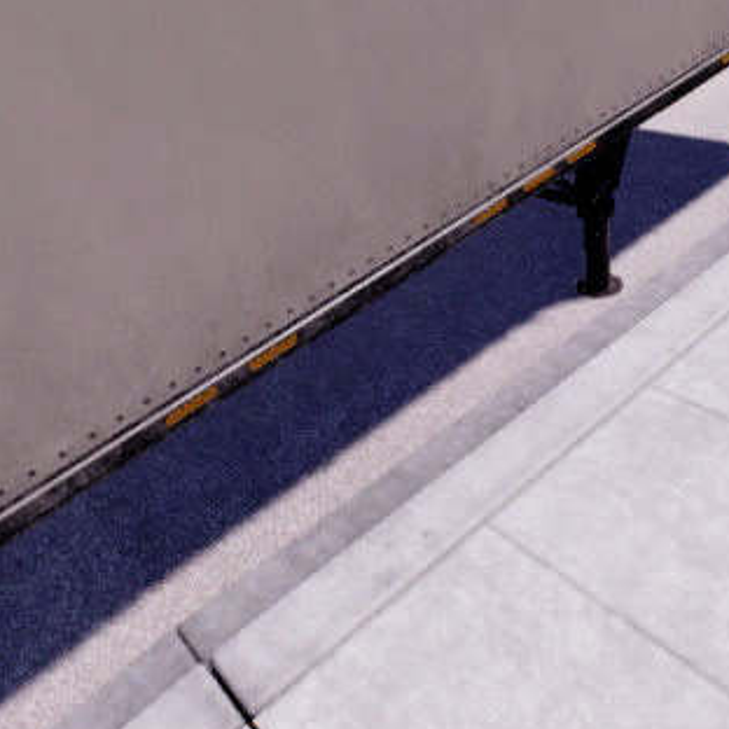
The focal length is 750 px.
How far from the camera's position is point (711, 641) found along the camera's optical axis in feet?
9.61

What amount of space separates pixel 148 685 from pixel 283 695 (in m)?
0.71

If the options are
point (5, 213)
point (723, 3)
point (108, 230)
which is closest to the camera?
point (5, 213)

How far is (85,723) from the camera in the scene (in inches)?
128

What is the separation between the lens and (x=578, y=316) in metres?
5.10

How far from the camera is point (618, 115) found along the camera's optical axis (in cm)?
430

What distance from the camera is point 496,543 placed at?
3.39 meters

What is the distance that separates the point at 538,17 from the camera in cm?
358

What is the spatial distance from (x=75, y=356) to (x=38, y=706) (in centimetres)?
172

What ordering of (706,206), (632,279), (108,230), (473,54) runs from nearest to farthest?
1. (108,230)
2. (473,54)
3. (632,279)
4. (706,206)

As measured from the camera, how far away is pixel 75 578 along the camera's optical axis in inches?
154

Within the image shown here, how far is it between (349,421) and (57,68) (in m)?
2.80

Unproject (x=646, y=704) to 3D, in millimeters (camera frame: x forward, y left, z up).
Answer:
(2784, -931, -1107)

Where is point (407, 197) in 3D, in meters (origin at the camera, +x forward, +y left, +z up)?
(3.46, -0.20, 0.80)

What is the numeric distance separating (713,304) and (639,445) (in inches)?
50.9

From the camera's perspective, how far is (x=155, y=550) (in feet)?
13.0

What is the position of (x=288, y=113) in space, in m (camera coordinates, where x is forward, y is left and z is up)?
(2.85, 0.31, 1.01)

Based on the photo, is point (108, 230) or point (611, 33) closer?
point (108, 230)

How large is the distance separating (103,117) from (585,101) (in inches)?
109

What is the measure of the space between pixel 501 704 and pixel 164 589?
5.61ft

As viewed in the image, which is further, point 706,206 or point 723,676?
point 706,206

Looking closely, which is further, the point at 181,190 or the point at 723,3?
the point at 723,3

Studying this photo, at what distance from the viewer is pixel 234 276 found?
2992 mm
